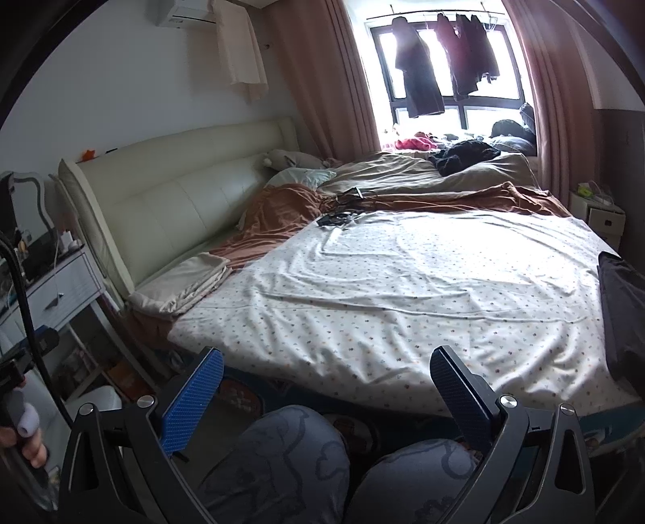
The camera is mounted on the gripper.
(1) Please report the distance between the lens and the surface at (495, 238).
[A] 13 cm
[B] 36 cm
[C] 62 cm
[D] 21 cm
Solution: C
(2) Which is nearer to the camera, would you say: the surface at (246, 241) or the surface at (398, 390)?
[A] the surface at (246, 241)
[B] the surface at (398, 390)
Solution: B
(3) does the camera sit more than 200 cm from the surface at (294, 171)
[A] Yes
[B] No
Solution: B
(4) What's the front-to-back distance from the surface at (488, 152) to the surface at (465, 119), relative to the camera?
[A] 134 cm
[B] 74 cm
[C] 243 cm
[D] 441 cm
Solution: B
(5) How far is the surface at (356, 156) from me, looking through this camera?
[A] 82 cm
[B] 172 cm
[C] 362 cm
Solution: B
